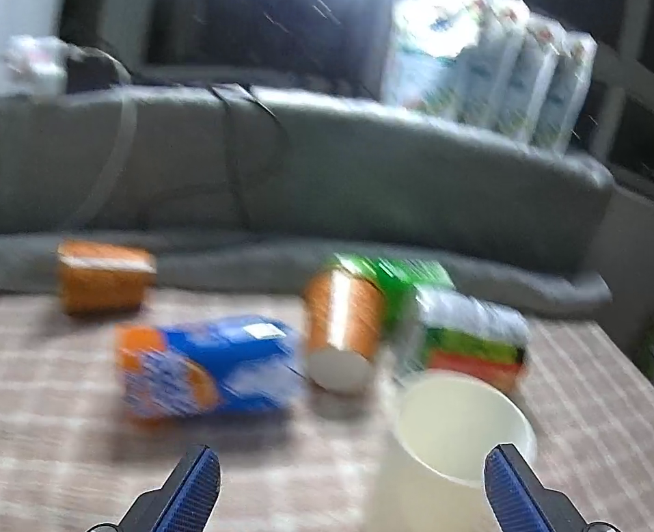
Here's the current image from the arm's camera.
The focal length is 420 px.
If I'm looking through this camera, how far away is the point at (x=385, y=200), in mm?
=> 467 millimeters
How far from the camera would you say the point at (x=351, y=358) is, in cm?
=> 30.1 centimeters
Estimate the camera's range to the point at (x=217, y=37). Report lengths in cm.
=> 103.9 centimeters
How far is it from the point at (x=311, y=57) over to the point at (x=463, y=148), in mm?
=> 827 millimeters
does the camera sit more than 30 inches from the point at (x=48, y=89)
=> no
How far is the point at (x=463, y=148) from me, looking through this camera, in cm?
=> 45.1 centimeters
